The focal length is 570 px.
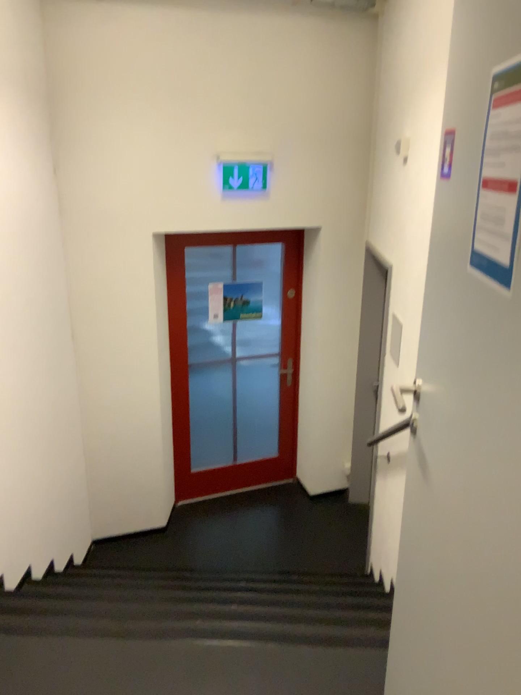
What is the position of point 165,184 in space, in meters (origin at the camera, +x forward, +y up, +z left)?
(3.43, 0.93, 0.56)

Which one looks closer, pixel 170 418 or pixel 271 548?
pixel 271 548

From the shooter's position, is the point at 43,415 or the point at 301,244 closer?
the point at 43,415

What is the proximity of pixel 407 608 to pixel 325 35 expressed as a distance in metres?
3.32

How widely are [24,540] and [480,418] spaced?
263 cm

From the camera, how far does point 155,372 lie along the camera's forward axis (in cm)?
375

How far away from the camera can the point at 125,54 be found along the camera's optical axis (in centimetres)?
314

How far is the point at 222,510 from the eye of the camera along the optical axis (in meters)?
4.34

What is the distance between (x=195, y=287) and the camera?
4086 mm

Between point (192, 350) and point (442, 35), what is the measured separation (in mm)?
2843

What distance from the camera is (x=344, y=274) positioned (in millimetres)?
4059

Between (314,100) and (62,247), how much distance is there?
1.81 metres

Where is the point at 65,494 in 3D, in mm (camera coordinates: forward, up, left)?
(3371, -911, 1148)

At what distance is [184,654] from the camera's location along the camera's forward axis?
73.5 inches

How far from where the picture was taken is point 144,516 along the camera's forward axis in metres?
4.03

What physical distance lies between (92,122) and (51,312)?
42.8 inches

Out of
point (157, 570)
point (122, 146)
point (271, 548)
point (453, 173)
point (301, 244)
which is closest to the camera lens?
point (453, 173)

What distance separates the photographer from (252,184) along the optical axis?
3.61m

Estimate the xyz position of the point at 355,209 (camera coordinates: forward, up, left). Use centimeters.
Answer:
(390, 89, -66)

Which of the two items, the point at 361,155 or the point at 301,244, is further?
the point at 301,244

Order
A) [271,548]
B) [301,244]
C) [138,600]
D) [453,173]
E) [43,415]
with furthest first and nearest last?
[301,244], [271,548], [43,415], [138,600], [453,173]

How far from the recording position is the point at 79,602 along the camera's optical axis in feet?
7.48

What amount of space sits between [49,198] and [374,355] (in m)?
2.00
